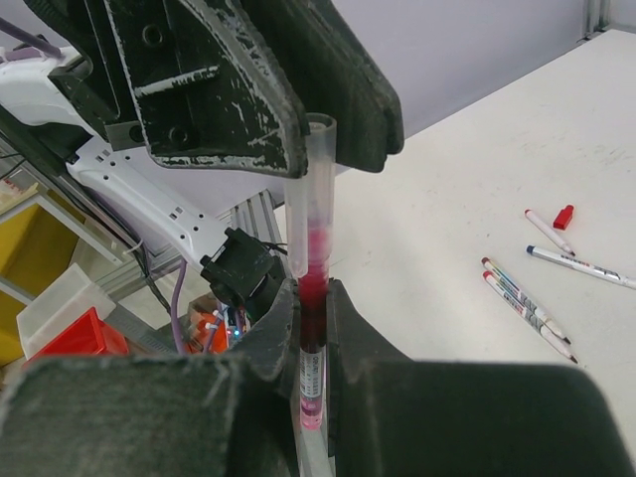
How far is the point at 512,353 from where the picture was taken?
1.314 feet

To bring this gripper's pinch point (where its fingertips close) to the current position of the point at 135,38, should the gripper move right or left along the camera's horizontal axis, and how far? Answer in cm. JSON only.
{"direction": "left", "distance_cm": 5.4}

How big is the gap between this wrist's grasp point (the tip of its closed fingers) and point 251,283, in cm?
34.6

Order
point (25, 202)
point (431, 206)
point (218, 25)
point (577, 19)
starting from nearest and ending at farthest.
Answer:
point (218, 25) < point (431, 206) < point (577, 19) < point (25, 202)

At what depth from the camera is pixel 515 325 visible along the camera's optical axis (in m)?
0.418

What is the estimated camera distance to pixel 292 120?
73 mm

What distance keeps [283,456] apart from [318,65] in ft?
0.277

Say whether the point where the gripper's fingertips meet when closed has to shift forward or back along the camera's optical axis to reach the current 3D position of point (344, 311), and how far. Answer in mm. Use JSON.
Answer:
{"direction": "back", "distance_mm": 43}

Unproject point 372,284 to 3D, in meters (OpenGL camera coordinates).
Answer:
(0.073, -0.060, -0.536)

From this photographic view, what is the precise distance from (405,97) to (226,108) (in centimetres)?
74.0

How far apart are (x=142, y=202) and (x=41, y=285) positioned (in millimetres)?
2231

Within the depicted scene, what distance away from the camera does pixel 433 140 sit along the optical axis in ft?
2.273

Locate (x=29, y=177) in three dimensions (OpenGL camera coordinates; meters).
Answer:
(-0.464, 0.102, -0.612)

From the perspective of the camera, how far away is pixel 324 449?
16.27 inches

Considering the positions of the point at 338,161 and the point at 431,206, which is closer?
the point at 338,161

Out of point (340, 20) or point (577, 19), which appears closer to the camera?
point (340, 20)

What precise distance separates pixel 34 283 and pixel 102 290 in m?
1.824

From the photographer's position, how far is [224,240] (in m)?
0.479

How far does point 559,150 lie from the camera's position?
0.556m

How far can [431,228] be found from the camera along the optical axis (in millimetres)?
559

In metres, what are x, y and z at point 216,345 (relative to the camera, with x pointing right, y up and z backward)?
(-0.159, -0.160, -0.592)

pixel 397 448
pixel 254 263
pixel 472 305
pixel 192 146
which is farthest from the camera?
pixel 254 263

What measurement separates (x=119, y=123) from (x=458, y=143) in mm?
622

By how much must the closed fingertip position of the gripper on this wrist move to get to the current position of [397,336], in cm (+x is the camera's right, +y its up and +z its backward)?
(9.6, -9.7, -31.8)

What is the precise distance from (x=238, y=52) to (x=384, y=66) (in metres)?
0.708

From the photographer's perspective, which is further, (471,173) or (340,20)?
(471,173)

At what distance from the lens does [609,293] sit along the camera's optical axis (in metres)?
0.400
